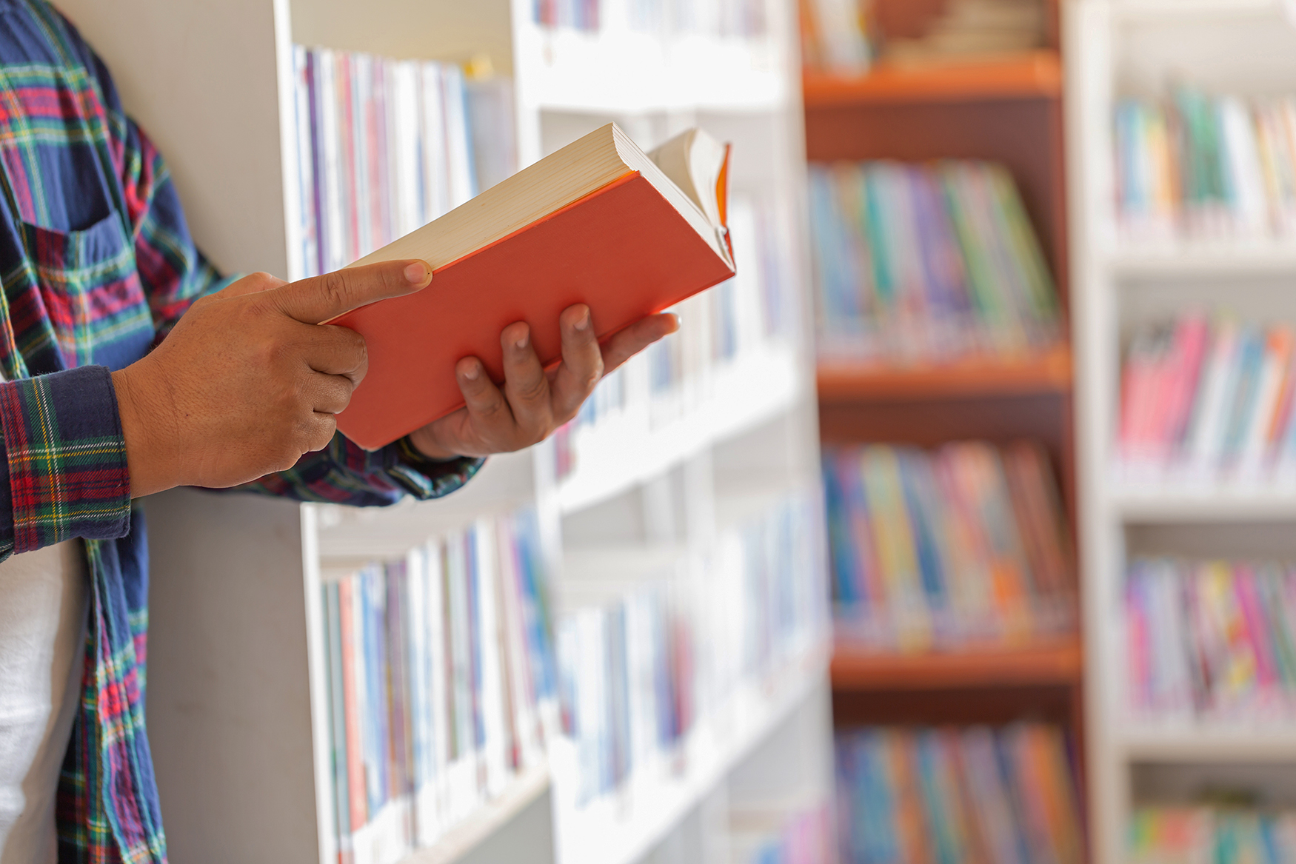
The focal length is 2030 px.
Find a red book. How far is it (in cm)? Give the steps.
Position in the image: (542, 267)
Edges: (340, 414), (725, 158)
Apparent span = sqrt((725 - 340)^2 + (414 - 158)^2) = 462 px
Actual span ≈ 21.0 cm
Distance from the camera = focal length * actual span / apparent span = 2030 * 21.0 / 462 = 92.3 cm
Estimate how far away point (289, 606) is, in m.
0.996
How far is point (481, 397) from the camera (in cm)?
98.9
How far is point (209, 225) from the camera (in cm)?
100.7
